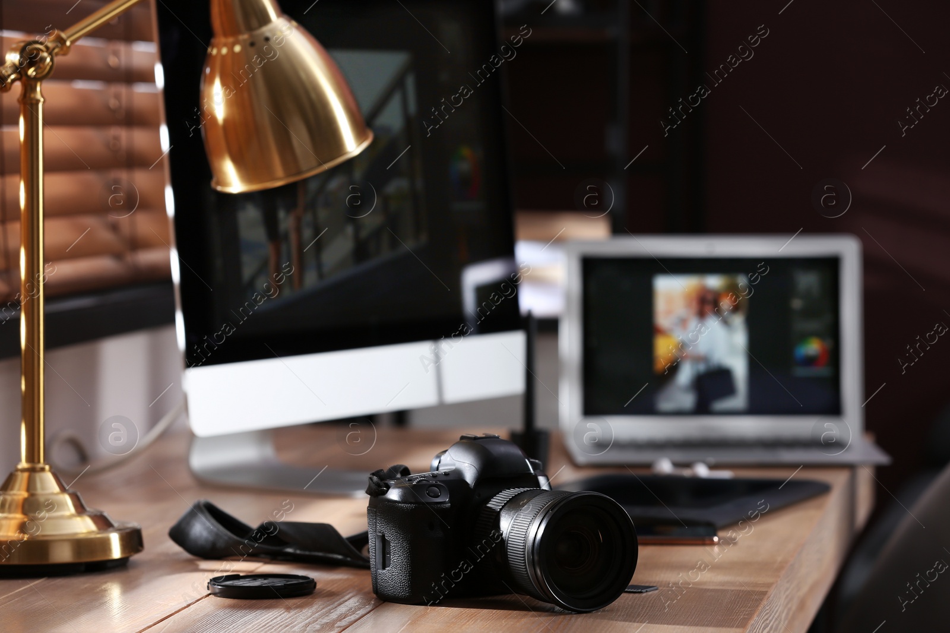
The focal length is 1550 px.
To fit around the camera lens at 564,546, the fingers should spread 71 millimeters.
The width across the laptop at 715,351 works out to 276 millimeters.
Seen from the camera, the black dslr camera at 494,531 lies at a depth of 954 millimeters.
